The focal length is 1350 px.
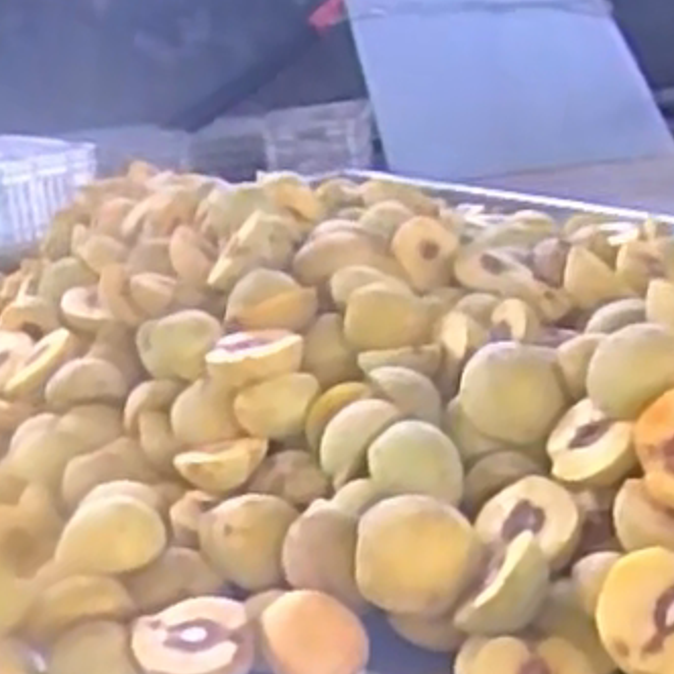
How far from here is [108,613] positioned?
83.0cm

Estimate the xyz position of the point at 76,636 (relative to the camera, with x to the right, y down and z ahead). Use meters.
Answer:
(-0.155, 0.177, 0.811)

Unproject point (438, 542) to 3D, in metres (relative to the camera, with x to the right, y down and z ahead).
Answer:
(0.059, 0.119, 0.789)

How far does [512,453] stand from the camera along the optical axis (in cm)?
86.9

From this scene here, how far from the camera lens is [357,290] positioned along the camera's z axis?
1027 mm

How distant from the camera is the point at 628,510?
2.545 feet

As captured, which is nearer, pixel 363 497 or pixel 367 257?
pixel 363 497

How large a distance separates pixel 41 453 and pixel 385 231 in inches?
13.93

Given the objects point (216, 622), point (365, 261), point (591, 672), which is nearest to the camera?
point (591, 672)

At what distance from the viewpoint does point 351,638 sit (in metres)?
0.773

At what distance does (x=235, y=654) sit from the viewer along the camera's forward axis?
2.575ft

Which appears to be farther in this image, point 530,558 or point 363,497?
point 363,497

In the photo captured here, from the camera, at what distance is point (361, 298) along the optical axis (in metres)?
1.025

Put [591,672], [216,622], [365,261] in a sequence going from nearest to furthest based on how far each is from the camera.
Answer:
[591,672], [216,622], [365,261]

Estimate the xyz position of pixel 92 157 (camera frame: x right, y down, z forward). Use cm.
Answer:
(-34.7, -25.4, 190.6)

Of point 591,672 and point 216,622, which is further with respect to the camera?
point 216,622

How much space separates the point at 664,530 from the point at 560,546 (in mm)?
68

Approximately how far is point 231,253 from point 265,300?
84mm

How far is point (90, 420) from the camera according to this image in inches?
42.26

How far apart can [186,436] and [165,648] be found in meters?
0.241

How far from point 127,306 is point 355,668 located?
48.0 centimetres

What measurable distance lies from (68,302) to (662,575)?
672 millimetres

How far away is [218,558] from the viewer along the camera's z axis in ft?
2.849
